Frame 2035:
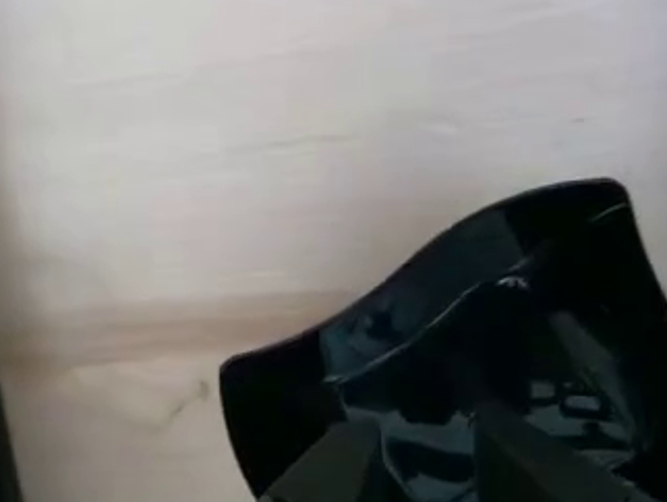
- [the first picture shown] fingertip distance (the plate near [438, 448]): 1 inch
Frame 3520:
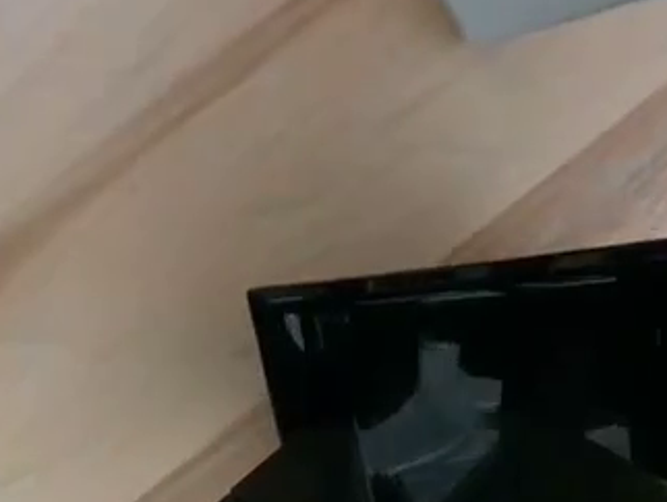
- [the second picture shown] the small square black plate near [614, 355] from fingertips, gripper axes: 1 inch right, then 1 inch up, then 0 inches back
